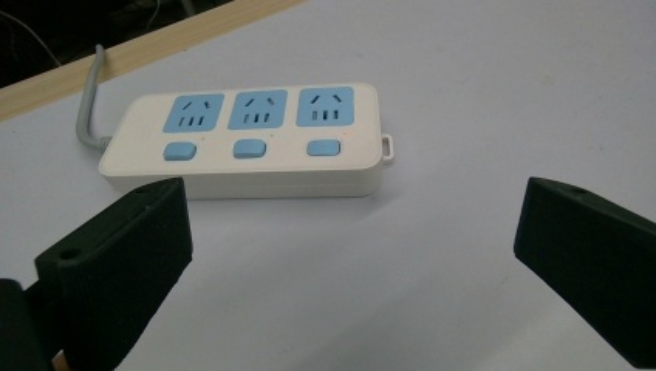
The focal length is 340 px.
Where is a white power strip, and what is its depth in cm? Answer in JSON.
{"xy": [288, 141], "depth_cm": 19.1}
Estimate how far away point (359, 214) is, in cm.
19.3
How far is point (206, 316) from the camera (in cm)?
16.9
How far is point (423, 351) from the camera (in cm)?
15.0
